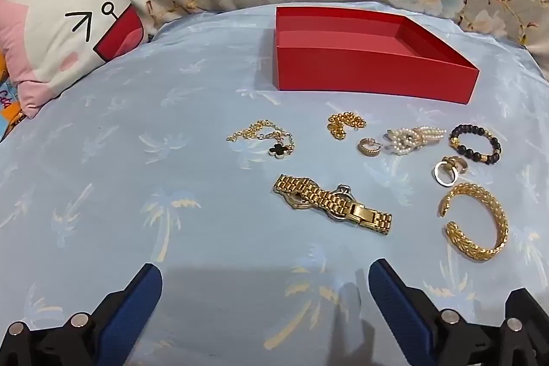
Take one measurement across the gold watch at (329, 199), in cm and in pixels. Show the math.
Actual size ≈ 7.6 cm
Edge pixels: (274, 184), (392, 218)
Apparent size = √((392 − 274)² + (218 − 184)²) = 123 px
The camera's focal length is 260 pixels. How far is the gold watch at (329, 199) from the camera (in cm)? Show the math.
Depth = focal length × actual size ÷ apparent size = 260 × 7.6 ÷ 123 = 16.1 cm
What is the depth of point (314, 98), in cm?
24.7
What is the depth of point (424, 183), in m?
0.164
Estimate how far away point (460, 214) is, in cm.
14.3
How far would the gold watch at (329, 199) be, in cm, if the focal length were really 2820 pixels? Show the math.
Depth = focal length × actual size ÷ apparent size = 2820 × 7.6 ÷ 123 = 174.2 cm
